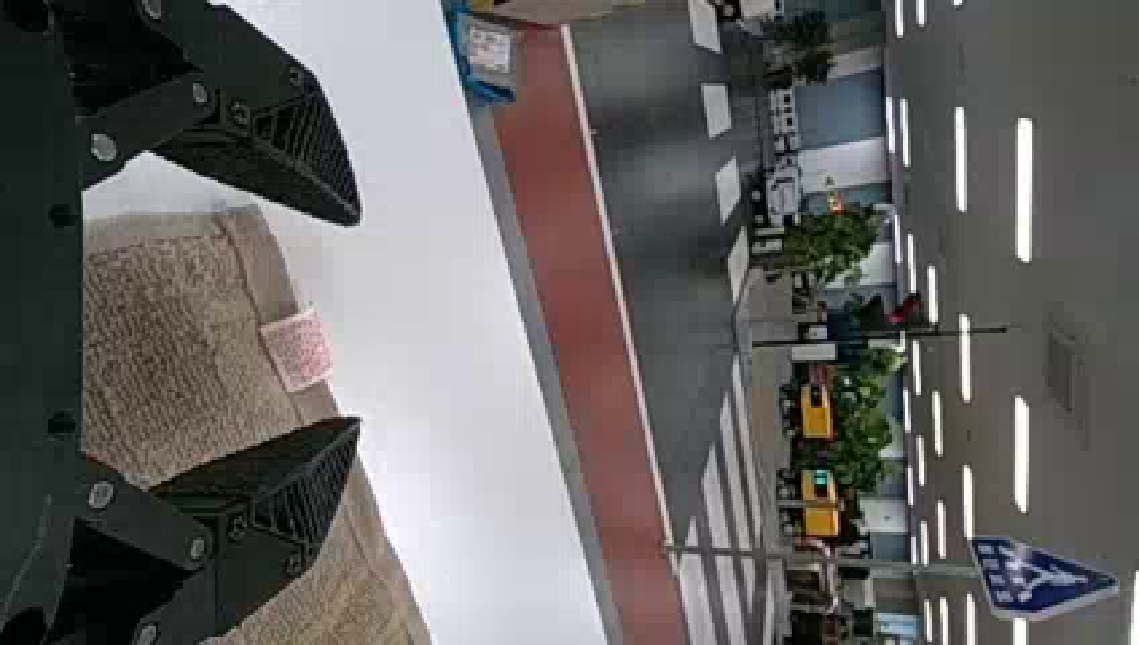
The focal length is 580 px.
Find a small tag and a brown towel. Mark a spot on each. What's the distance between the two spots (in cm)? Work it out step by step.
Small tag: pixel (294, 334), depth ≈ 21.3 cm
Brown towel: pixel (186, 286), depth ≈ 18.3 cm
Gap across the image ≈ 2.6 cm
Depth gap = 21.3 - 18.3 = 3.0 cm
Distance = √(gap across the image² + depth gap²) = √(2.6² + 3.0²) = 4.0 cm
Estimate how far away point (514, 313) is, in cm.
38.4
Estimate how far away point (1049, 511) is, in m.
5.12
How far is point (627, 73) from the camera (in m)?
3.58
